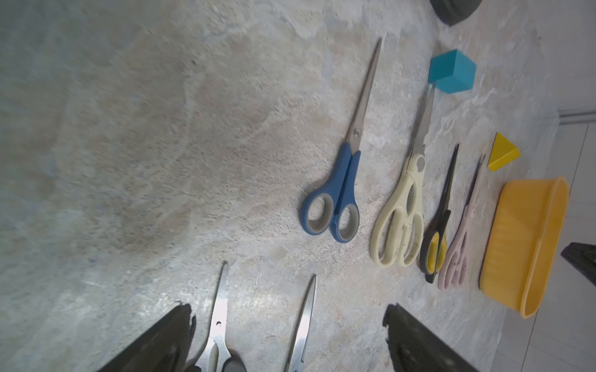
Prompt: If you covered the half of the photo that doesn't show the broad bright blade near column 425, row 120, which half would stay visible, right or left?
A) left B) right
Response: B

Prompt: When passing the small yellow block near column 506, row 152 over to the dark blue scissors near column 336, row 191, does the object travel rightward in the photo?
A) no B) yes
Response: A

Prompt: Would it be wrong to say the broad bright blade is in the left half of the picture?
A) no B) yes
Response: B

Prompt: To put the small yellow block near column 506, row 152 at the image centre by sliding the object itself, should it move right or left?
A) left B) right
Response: A

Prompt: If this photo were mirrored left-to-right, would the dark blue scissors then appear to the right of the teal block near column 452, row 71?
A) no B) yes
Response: B

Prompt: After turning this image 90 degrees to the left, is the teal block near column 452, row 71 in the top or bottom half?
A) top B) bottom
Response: A

